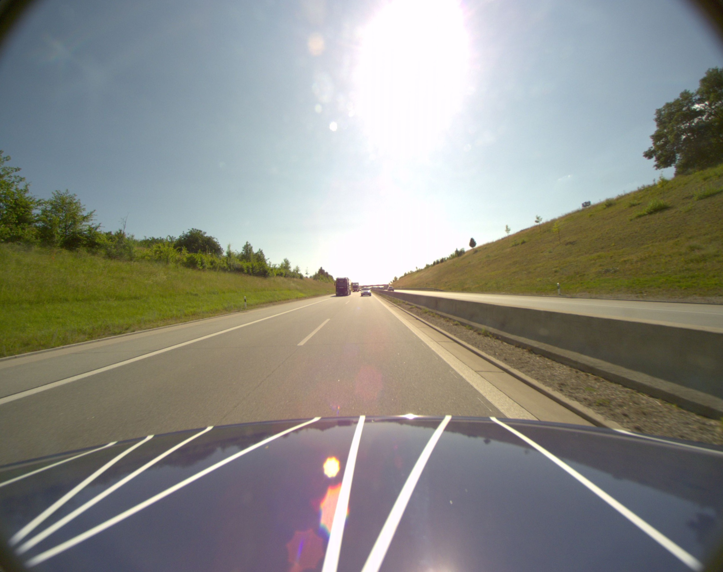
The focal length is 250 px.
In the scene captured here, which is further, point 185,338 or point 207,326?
point 207,326

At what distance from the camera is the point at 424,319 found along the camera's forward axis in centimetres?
1191

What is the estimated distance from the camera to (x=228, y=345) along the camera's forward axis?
7.94 m

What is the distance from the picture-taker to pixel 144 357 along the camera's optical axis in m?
6.88

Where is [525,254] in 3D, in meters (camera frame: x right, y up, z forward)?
(29.88, 6.39, 46.63)

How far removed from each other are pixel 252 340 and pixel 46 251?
18.1 meters

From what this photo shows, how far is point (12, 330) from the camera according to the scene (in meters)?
8.57

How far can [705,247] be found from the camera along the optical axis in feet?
58.0

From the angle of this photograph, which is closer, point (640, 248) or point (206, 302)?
point (206, 302)

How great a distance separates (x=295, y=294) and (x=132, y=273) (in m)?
25.2

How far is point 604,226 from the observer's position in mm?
35944

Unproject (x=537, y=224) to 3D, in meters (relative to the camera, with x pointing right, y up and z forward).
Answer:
(49.44, 18.13, 71.82)

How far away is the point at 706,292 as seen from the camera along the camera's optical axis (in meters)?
13.9

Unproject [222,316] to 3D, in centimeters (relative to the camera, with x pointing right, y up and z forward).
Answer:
(-976, -188, 1766)

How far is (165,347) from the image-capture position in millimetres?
8052

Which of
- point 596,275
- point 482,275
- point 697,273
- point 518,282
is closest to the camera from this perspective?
point 697,273

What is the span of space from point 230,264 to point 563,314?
3838 centimetres

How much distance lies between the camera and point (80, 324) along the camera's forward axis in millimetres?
10416

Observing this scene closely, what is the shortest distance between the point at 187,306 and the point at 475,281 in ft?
146

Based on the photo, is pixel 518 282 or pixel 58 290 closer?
pixel 58 290

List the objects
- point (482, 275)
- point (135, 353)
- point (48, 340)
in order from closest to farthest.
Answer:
point (135, 353) < point (48, 340) < point (482, 275)

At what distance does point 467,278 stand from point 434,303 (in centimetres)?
4523

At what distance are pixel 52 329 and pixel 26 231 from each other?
13.0m
